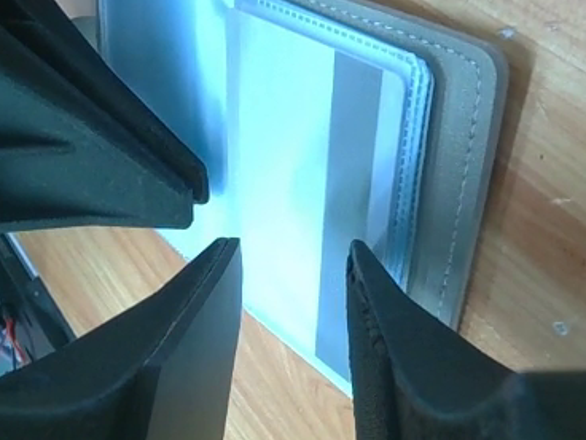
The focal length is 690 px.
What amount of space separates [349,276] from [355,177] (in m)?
0.032

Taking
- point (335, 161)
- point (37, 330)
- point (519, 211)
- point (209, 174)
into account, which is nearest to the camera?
point (519, 211)

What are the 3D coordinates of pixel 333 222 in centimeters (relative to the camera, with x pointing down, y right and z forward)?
(0.0, 1.0, 16.3)

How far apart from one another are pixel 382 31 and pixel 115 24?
0.384 feet

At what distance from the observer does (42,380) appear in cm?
7.6

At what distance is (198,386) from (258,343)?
126mm

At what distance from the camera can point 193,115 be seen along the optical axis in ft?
0.650

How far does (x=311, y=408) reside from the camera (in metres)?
0.216

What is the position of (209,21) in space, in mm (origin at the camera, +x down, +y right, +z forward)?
(-52, -22, 177)

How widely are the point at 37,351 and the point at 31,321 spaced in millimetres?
24

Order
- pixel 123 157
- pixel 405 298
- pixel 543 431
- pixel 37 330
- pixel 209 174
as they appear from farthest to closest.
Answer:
pixel 37 330 > pixel 209 174 > pixel 123 157 > pixel 405 298 > pixel 543 431

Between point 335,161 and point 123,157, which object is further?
point 123,157

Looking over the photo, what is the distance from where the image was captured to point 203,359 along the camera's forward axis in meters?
0.106

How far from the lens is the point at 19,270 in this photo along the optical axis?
444 millimetres

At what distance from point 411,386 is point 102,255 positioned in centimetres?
27.2

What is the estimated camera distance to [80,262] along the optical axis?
0.353 meters

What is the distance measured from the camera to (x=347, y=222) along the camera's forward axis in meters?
0.159

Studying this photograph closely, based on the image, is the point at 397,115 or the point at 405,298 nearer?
the point at 405,298

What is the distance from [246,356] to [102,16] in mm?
124

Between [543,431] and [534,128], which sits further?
[534,128]

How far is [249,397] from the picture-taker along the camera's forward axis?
0.809 feet

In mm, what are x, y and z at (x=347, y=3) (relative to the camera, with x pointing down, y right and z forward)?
(-45, 12, 139)

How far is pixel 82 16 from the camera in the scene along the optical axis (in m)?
0.246
